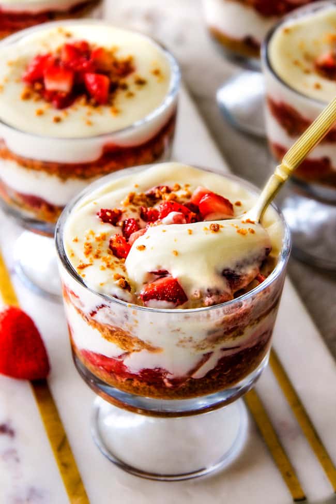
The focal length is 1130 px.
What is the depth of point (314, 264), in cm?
63.2
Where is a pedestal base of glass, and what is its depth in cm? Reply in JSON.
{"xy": [169, 441], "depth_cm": 52.5}
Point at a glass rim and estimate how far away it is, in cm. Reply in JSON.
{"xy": [166, 310], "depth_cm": 43.1}
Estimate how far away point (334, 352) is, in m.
0.575
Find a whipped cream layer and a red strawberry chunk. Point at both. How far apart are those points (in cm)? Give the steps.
Whipped cream layer: pixel (170, 239), depth ≈ 45.2 cm
Red strawberry chunk: pixel (164, 291), depth ≈ 43.8 cm
Gap in the image plane ≈ 2.0 cm
Depth gap = 45.2 − 43.8 = 1.4 cm
Distance = √(gap in the image plane² + depth gap²) = √(2.0² + 1.4²) = 2.4 cm
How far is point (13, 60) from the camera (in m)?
0.598
